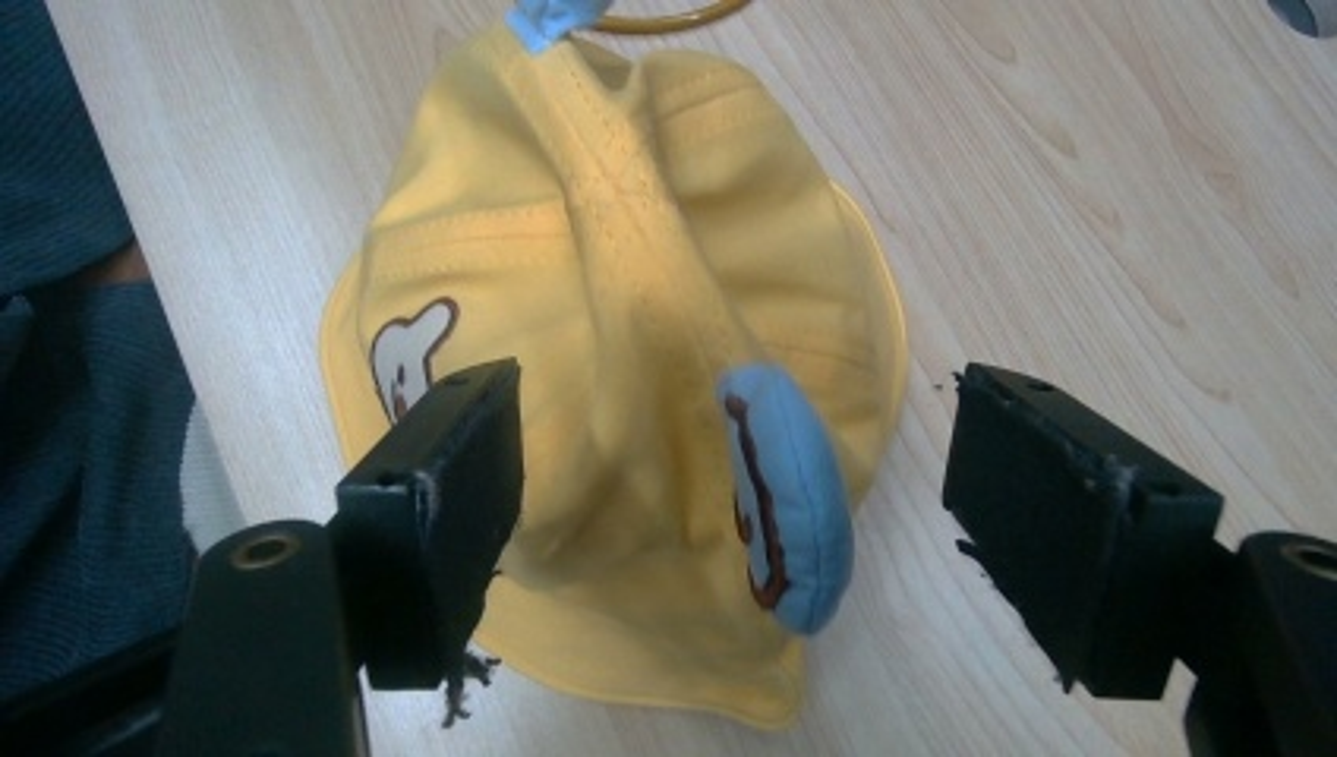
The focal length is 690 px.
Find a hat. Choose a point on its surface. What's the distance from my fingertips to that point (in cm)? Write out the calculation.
Where the fingertips would meet: at (721, 417), depth: about 11.2 cm
Hat: at (619, 238), depth: about 12.5 cm
Ahead = object depth - fingertip depth = 12.5 - 11.2 = 1.3 cm
Right of the fingertips: about -1.8 cm
Down from the fingertips: about -3.2 cm
Total distance = sqrt(ahead^2 + right^2 + down^2) = sqrt(1.3^2 + (-1.8)^2 + (-3.2)^2) = 3.9 cm
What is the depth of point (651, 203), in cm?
12.5
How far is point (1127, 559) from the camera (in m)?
0.067
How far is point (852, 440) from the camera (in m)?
0.185
